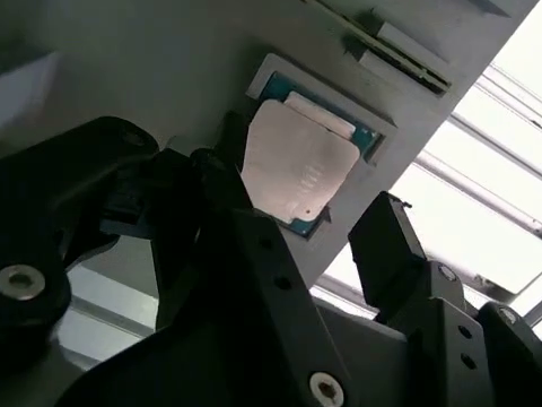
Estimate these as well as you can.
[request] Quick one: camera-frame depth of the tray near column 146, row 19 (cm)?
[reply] Roughly 16.1 centimetres.
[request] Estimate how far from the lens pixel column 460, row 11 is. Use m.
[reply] Roughly 0.157 metres.
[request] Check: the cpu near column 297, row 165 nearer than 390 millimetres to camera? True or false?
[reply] True.
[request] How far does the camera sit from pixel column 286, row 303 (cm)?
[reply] Roughly 7.4 centimetres.
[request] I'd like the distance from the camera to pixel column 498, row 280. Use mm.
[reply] Roughly 224 millimetres.
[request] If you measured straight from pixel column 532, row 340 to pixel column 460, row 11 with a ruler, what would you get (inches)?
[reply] Roughly 4.5 inches.
